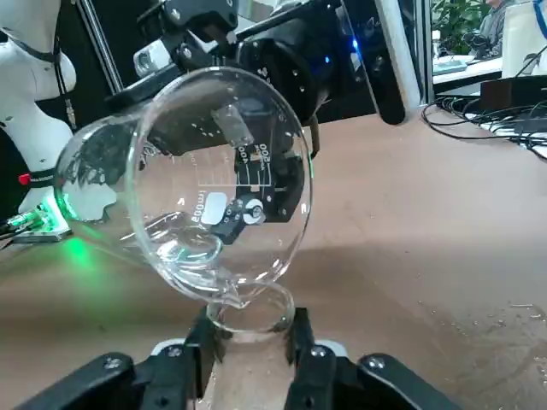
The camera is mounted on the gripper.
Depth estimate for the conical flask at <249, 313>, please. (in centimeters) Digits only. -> 15.4
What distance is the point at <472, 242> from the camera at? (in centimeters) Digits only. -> 42.2
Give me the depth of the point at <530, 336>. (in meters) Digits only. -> 0.283
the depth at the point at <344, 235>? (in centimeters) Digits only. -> 50.3
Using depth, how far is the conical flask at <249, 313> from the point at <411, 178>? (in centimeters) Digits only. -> 57.6
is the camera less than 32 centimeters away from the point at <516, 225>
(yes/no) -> No.
